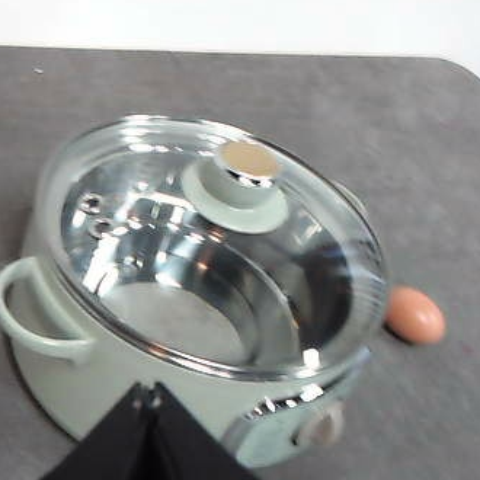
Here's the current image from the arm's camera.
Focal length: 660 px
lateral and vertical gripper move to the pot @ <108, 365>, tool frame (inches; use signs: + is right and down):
[-0.9, 4.1]
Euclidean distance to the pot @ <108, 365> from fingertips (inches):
9.2
